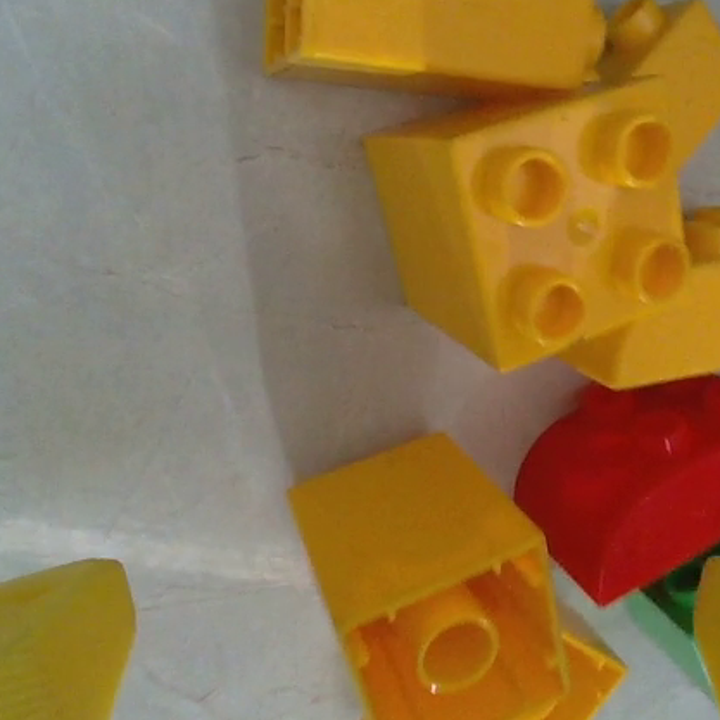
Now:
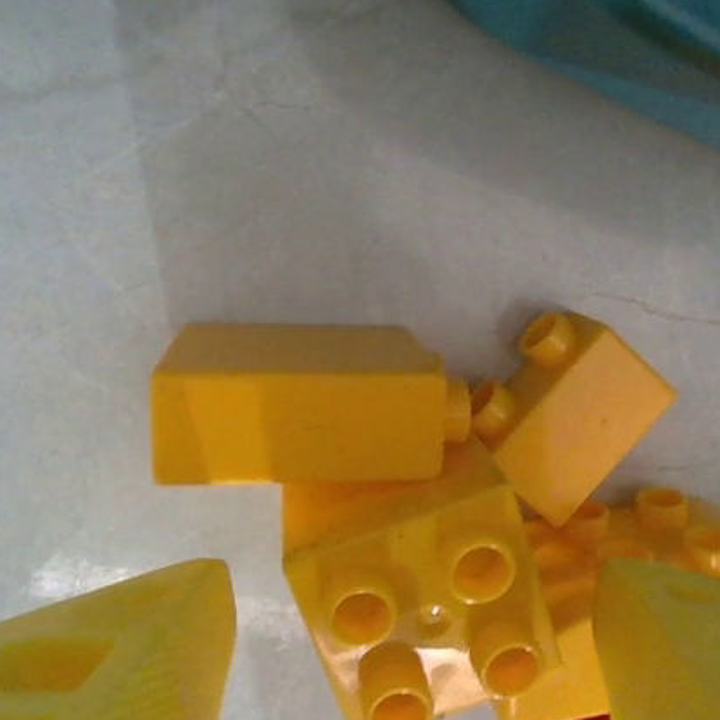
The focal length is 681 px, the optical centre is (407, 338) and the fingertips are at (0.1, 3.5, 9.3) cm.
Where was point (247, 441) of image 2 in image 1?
[405, 11]
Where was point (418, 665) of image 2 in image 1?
[570, 269]
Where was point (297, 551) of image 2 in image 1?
[462, 134]
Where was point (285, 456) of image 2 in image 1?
[441, 36]
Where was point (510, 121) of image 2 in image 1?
out of view
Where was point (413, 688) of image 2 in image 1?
[574, 283]
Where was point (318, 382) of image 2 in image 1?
out of view
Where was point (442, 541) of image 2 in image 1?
[605, 126]
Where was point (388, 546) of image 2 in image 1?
[551, 129]
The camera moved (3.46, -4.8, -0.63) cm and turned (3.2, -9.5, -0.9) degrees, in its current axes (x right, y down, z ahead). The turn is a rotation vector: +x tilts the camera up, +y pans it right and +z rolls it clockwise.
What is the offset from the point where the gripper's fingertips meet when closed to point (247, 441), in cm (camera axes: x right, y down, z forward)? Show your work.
In image 1: (405, 11)
Lens distortion: small
Corrected for the turn = (405, 11) rotated by (-3.2, 9.5, 0.9) degrees = (522, 53)
Parallax in y = 53 - 441 = -388 px
Pixels from centre = 53 - 338 = -285 px
Depth = (focal length * move down - pixels from centre * move ahead) / parallax = (681 * (-4.8) - (-285) * (-0.63)) / (-388) = (-3268.8 - 179.55) / (-388) = -3448.35 / (-388) = 8.9 cm
Right of the camera = (x - centre x) * depth / focal length = (247 - 407) * 8.9 / 681 = -2.1 cm
Down from the camera = (y - centre y) * depth / focal length = (441 - 338) * 8.9 / 681 = 1.3 cm
Offset = (right, down, depth) - fingertips = (-2.1, 1.3, 8.9) - (0.1, 3.5, 9.3) = (-2.2, -2.2, -0.4) cm
Between the fingers? no
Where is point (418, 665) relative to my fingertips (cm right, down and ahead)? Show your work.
In image 1: (570, 269)
Lens distortion: small
Corrected for the turn = (570, 269) rotated by (-3.2, 9.5, 0.9) degrees = (695, 308)
Parallax in y = 308 - 665 = -357 px
Pixels from centre = 308 - 338 = -30 px
Depth = (focal length * move down - pixels from centre * move ahead) / parallax = (681 * (-4.8) - (-30) * (-0.63)) / (-357) = (-3268.8 - 18.9) / (-357) = -3287.7 / (-357) = 9.2 cm
Right of the camera = (x - centre x) * depth / focal length = (418 - 407) * 9.2 / 681 = 0.1 cm
Down from the camera = (y - centre y) * depth / focal length = (665 - 338) * 9.2 / 681 = 4.4 cm
Offset = (right, down, depth) - fingertips = (0.1, 4.4, 9.2) - (0.1, 3.5, 9.3) = (0.0, 0.9, -0.1) cm
Between the fingers? yes
